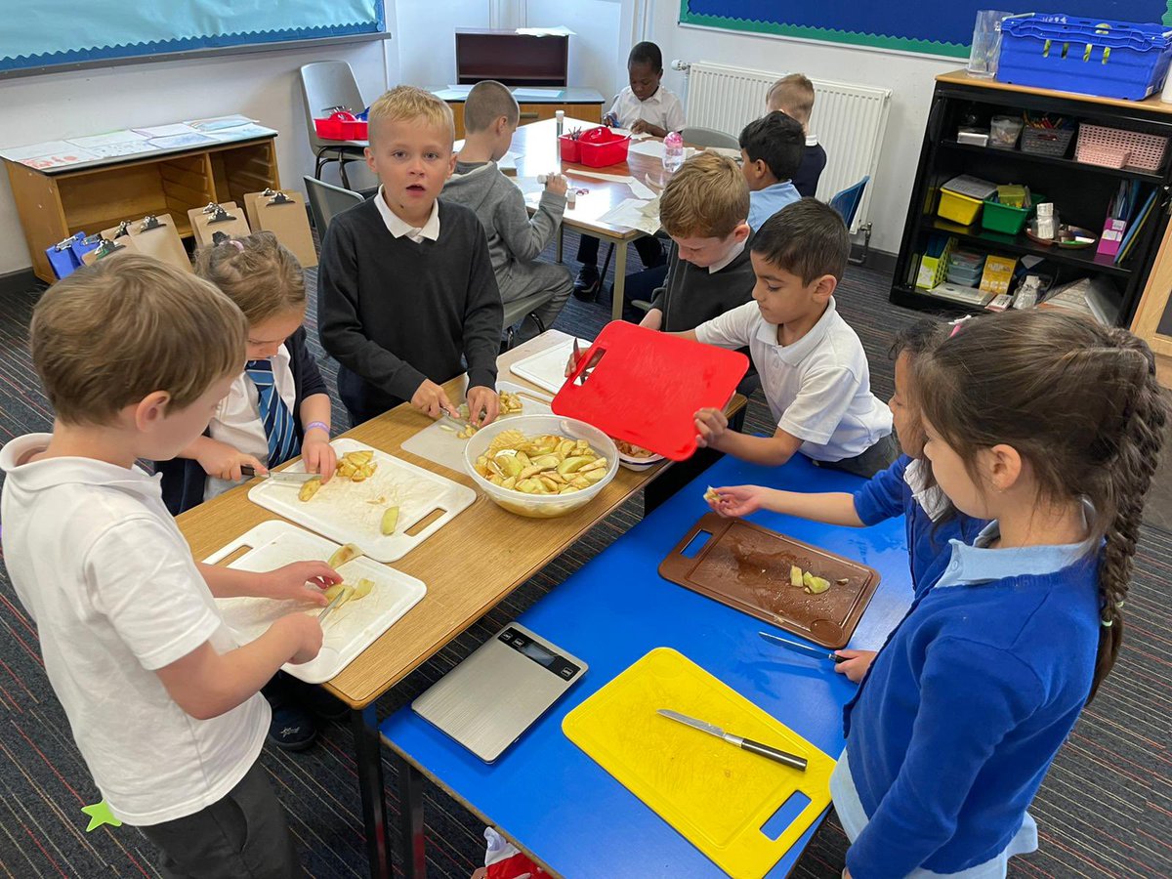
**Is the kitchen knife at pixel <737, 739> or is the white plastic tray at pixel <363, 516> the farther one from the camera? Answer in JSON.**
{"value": "white plastic tray"}

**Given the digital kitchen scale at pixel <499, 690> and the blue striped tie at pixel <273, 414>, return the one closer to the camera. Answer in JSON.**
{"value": "digital kitchen scale"}

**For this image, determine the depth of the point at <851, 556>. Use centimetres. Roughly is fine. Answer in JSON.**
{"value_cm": 158}

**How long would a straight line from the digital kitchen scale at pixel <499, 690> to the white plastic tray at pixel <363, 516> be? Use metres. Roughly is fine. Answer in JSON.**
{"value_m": 0.31}

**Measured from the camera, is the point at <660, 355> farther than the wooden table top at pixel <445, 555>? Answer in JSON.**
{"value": true}

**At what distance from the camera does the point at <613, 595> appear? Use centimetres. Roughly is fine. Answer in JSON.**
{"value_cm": 149}

